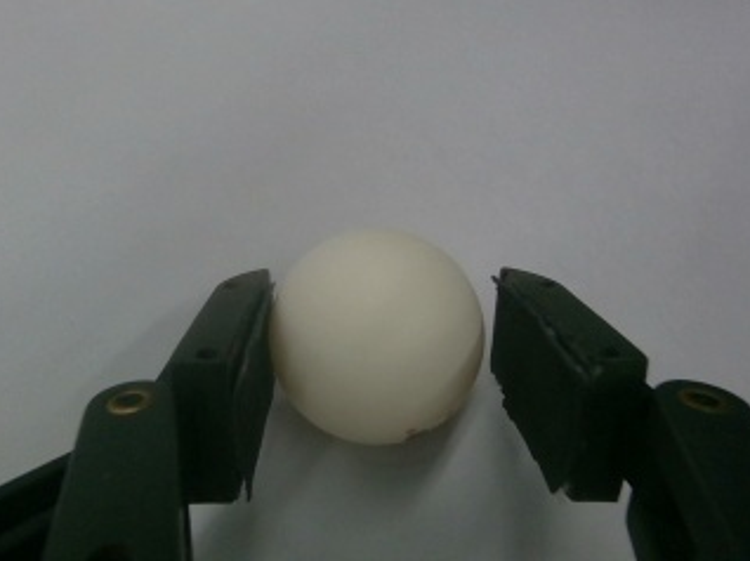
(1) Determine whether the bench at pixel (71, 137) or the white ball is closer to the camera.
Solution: the white ball
